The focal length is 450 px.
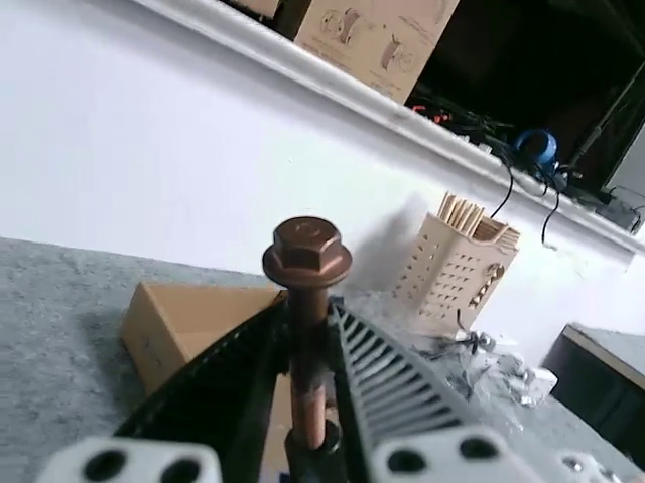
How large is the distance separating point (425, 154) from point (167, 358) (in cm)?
45.9

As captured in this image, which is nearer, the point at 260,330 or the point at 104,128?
the point at 260,330

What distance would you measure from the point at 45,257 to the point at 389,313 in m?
0.42

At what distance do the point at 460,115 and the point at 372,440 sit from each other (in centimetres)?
69.4

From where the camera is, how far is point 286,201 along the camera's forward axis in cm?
54.8

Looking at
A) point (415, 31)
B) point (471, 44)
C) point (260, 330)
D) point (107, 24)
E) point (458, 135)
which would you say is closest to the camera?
point (260, 330)

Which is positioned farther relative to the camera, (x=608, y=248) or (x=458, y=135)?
(x=608, y=248)

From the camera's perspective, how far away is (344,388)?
0.315ft

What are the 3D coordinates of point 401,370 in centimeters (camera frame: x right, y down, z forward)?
(1.7, 2.7, 9.6)

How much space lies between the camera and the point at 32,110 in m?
0.38

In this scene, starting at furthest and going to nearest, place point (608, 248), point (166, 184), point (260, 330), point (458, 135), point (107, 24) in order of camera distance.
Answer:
point (608, 248) → point (458, 135) → point (166, 184) → point (107, 24) → point (260, 330)

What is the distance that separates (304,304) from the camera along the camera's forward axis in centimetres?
11.2

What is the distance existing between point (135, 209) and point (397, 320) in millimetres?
358

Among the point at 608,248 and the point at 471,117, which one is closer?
the point at 471,117

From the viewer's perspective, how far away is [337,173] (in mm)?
567

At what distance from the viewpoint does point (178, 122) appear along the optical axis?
442mm

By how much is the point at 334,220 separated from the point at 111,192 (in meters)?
0.27

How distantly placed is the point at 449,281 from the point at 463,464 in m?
0.55

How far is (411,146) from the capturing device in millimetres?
609

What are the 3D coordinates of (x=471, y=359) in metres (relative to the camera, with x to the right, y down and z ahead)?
(0.184, 0.145, 0.564)

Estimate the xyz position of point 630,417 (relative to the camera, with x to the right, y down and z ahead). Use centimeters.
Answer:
(67.9, 38.6, 99.9)

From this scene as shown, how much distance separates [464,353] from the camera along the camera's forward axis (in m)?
0.57

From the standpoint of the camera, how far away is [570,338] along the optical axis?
109.6 cm
